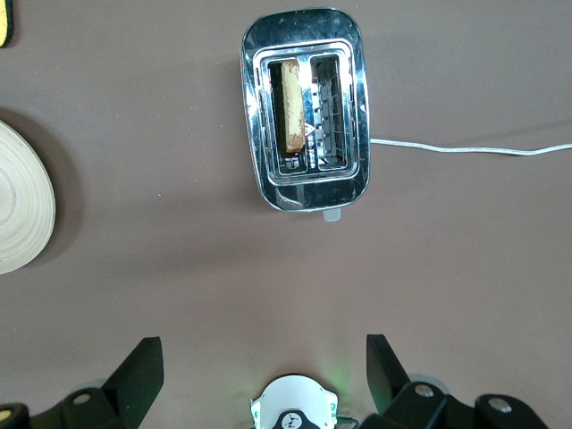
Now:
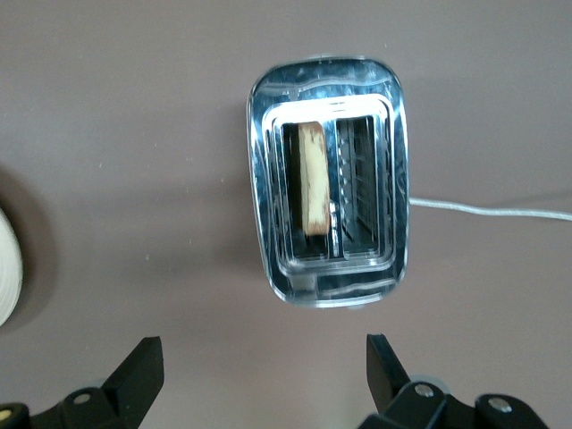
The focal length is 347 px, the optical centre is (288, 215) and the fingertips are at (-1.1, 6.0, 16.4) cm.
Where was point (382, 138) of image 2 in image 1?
[347, 73]
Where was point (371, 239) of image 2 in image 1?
[342, 161]
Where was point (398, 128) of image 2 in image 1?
[358, 64]
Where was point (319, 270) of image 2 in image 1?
[300, 179]
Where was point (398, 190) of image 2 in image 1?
[359, 114]
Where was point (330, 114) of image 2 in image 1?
[305, 54]
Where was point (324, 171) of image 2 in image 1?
[299, 93]
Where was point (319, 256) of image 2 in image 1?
[300, 172]
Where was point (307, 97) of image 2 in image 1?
[287, 40]
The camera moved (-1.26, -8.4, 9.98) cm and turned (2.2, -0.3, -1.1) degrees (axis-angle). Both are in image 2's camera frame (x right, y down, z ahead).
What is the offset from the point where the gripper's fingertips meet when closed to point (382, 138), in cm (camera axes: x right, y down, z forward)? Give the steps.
In image 1: (347, 73)
Lens distortion: small
Without the rotation = (347, 73) rotated by (-2.2, 0.3, 1.1) degrees = (351, 89)
Shift in y = 89 - 138 = -49 px
Pixels from centre = 89 - 215 = -126 px
Depth = (focal length * move down - pixels from centre * move ahead) / shift = (347 * (-8.4) - (-126) * 9.98) / (-49) = (-2914.8 - (-1257.48)) / (-49) = -1657.32 / (-49) = 33.8 cm
Right of the camera = (x - centre x) * depth / focal length = (382 - 288) * 33.8 / 347 = 9.2 cm
Down from the camera = (y - centre y) * depth / focal length = (138 - 215) * 33.8 / 347 = -7.5 cm
From the fingertips = (right, down, depth) - fingertips = (9.2, -7.5, 33.8) - (-1.1, 6.0, 16.4) = (10.3, -13.5, 17.4) cm
Would closing now pinch that exact spot? no
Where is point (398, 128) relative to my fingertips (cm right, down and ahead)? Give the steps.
In image 1: (358, 64)
Lens distortion: small
Without the rotation = (358, 64) rotated by (-2.2, 0.3, 1.1) degrees = (361, 81)
Shift in y = 81 - 128 = -47 px
Pixels from centre = 81 - 215 = -134 px
Depth = (focal length * move down - pixels from centre * move ahead) / shift = (347 * (-8.4) - (-134) * 9.98) / (-47) = (-2914.8 - (-1337.32)) / (-47) = -1577.48 / (-47) = 33.6 cm
Right of the camera = (x - centre x) * depth / focal length = (398 - 288) * 33.6 / 347 = 10.7 cm
Down from the camera = (y - centre y) * depth / focal length = (128 - 215) * 33.6 / 347 = -8.4 cm
From the fingertips = (right, down, depth) - fingertips = (10.7, -8.4, 33.6) - (-1.1, 6.0, 16.4) = (11.8, -14.4, 17.2) cm
Would closing now pinch that exact spot? no
